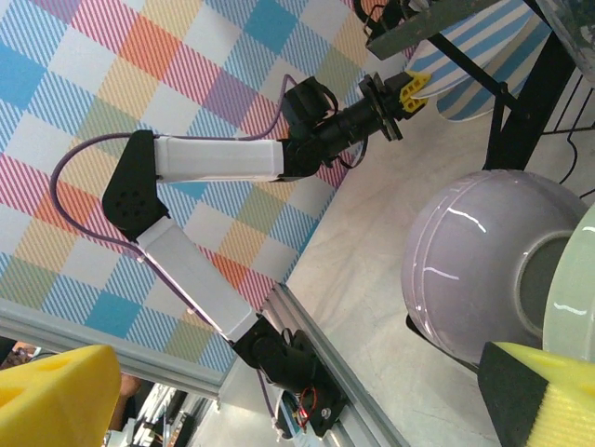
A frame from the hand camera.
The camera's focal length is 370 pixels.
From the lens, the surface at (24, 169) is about 0.677 m away.
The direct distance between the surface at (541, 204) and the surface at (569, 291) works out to 0.093 m.
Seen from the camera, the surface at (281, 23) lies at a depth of 0.757 m.
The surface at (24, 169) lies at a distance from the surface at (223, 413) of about 0.637 m.
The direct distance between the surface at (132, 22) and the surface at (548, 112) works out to 0.694 m.
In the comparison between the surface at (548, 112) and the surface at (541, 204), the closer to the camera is the surface at (541, 204).
